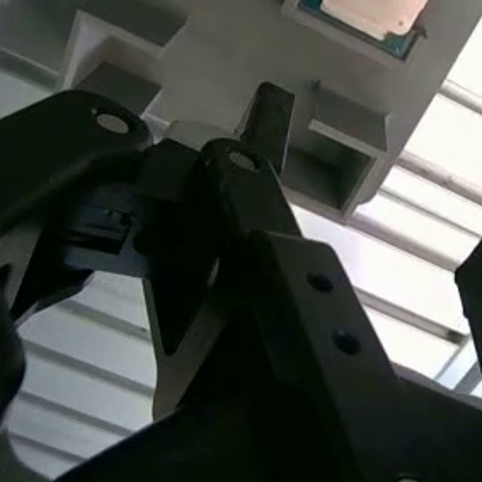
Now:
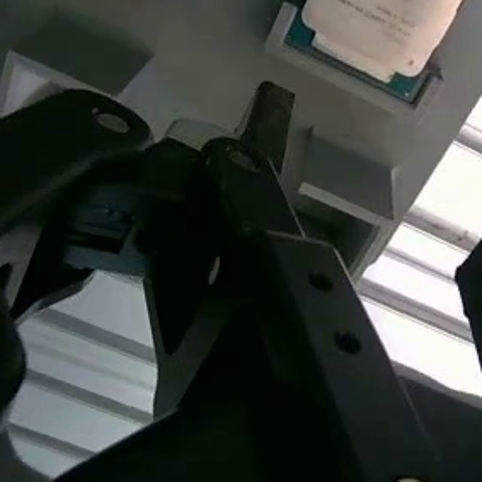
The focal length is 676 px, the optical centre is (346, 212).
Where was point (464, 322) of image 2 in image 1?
[448, 256]
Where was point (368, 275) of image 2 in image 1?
[363, 210]
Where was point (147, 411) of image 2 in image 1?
hidden
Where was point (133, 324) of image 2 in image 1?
hidden
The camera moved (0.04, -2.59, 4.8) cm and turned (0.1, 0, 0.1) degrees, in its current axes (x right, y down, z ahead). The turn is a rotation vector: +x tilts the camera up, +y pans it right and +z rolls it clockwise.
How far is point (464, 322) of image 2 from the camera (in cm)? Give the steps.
In image 1: (448, 256)
Lens distortion: small
With the camera's turn undone = (448, 256) rotated by (-0.1, 0, -0.1) degrees = (448, 257)
Parallax in y = 257 − 322 = -65 px
Pixels from centre = 257 − 212 = 45 px
Depth = (focal length × move down − pixels from centre × move ahead) / parallax = (676 × (-2.59) − 45 × 4.8) / (-65) = (-1750.84 − 216) / (-65) = -1966.84 / (-65) = 30.3 cm
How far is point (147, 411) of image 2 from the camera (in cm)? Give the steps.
In image 1: hidden, so can't triangulate
Depth by eye ≈ 32.5 cm
